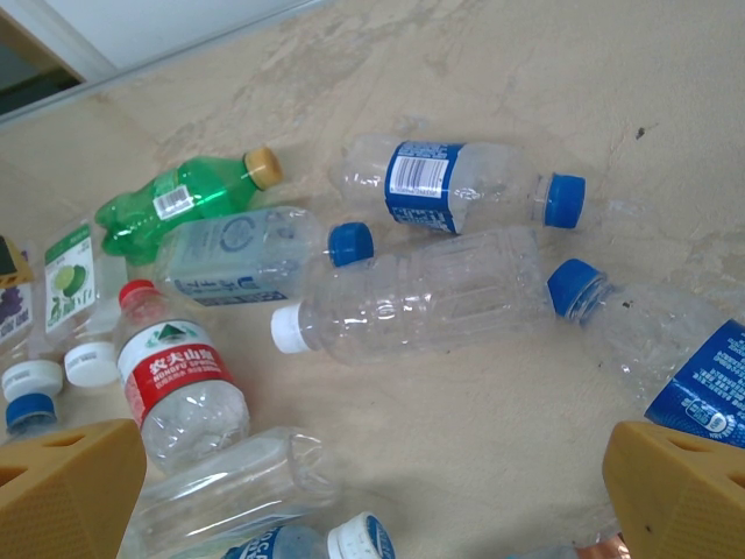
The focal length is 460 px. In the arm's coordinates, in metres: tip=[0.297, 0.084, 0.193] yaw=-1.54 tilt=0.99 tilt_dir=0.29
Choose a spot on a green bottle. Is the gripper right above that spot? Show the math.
Green bottle: pixel (211, 186)
Spot straight below the gripper: (496, 484)
Gap right in the picture ≈ -0.185 m
Gap up in the picture ≈ 0.208 m
Picture right, in the arm's axes = (cos(yaw), sin(yaw)) = (cos(-1.54), sin(-1.54)) = (0.031, -1.000)
Picture up, in the arm's axes = (-sin(yaw), cos(yaw)) = (1.000, 0.031)
Move = gap right * picture right + gap up * picture up = -0.185 * (0.031, -1.000) + 0.208 * (1.000, 0.031) = (0.202, 0.191) m
Target = tip + move = (0.297, 0.084) + (0.202, 0.191) = (0.499, 0.275) m
Distance to move = sqrt(0.202^2 + 0.191^2) = 0.278 m
Lined up (within 0.02 m)? 0.278 >= 0.02, so no
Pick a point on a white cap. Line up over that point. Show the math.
White cap: pixel (89, 361)
Spot straight below the gripper: (496, 484)
Gap right in the picture ≈ -0.289 m
Gap up in the picture ≈ 0.085 m
Picture right, in the arm's axes = (cos(yaw), sin(yaw)) = (cos(-1.54), sin(-1.54)) = (0.031, -1.000)
Picture up, in the arm's axes = (-sin(yaw), cos(yaw)) = (1.000, 0.031)
Move = gap right * picture right + gap up * picture up = -0.289 * (0.031, -1.000) + 0.085 * (1.000, 0.031) = (0.076, 0.292) m
Target = tip + move = (0.297, 0.084) + (0.076, 0.292) = (0.373, 0.376) m
Distance to move = sqrt(0.076^2 + 0.292^2) = 0.302 m
Lined up before the move (within 0.02 m)? 0.302 >= 0.02, so no
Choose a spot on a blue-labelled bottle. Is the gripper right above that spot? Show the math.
Blue-labelled bottle: pixel (671, 344)
Spot straight below the gripper: (496, 484)
Gap right in the picture ≈ 0.085 m
Gap up in the picture ≈ 0.050 m
Picture right, in the arm's axes = (cos(yaw), sin(yaw)) = (cos(-1.54), sin(-1.54)) = (0.031, -1.000)
Picture up, in the arm's axes = (-sin(yaw), cos(yaw)) = (1.000, 0.031)
Move = gap right * picture right + gap up * picture up = 0.085 * (0.031, -1.000) + 0.050 * (1.000, 0.031) = (0.053, -0.083) m
Target = tip + move = (0.297, 0.084) + (0.053, -0.083) = (0.350, 0.001) m
Distance to move = sqrt(0.053^2 + (-0.083)^2) = 0.098 m
Lined up (within 0.02 m)? 0.098 >= 0.02, so no
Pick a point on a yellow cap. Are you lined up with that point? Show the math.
Yellow cap: pixel (262, 163)
Spot straight below the gripper: (496, 484)
Gap right in the picture ≈ -0.145 m
Gap up in the picture ≈ 0.225 m
Picture right, in the arm's axes = (cos(yaw), sin(yaw)) = (cos(-1.54), sin(-1.54)) = (0.031, -1.000)
Picture up, in the arm's axes = (-sin(yaw), cos(yaw)) = (1.000, 0.031)
Move = gap right * picture right + gap up * picture up = -0.145 * (0.031, -1.000) + 0.225 * (1.000, 0.031) = (0.221, 0.152) m
Target = tip + move = (0.297, 0.084) + (0.221, 0.152) = (0.518, 0.236) m
Distance to move = sqrt(0.221^2 + 0.152^2) = 0.268 m
Lined up (within 0.02 m)? 0.268 >= 0.02, so no
